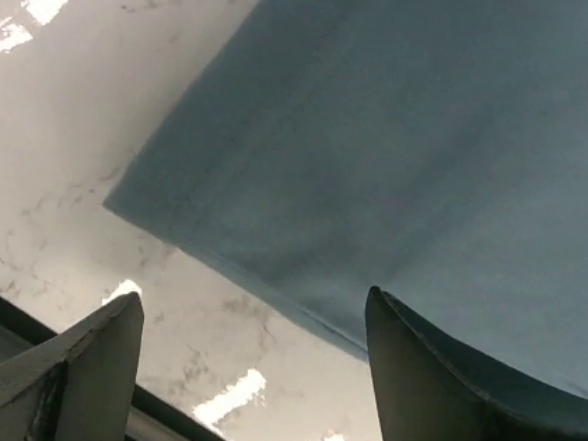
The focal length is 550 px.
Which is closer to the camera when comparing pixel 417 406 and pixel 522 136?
pixel 417 406

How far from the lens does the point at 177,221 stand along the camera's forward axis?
0.484ft

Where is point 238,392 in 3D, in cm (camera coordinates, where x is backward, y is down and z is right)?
(-18.4, 5.9, -1.9)

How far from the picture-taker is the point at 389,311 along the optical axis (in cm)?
12.9

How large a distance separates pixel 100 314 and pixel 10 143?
0.050 m

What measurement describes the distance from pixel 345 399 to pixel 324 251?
0.207 feet

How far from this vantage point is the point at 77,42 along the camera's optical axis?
4.80 inches

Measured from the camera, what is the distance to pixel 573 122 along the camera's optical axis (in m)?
0.140

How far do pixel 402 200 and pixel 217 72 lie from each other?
59mm

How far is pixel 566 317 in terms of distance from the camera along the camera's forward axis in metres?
0.174

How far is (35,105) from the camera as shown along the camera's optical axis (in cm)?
12.8

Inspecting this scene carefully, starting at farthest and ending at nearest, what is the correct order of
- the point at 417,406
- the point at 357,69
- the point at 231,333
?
1. the point at 231,333
2. the point at 357,69
3. the point at 417,406

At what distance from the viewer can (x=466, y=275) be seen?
16.3 centimetres

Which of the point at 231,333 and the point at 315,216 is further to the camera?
the point at 231,333

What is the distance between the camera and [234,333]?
170 mm

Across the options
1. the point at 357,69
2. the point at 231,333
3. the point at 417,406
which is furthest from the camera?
the point at 231,333

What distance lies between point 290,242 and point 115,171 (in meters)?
0.051

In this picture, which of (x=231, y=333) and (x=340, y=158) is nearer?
(x=340, y=158)

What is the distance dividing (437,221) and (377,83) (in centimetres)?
4.3

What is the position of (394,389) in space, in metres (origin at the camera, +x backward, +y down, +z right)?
(-0.121, 0.037, 0.022)

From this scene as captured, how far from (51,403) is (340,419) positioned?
5.13 inches

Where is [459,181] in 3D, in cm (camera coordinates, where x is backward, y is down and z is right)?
(-14.7, -1.0, 4.3)

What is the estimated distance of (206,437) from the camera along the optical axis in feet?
0.643
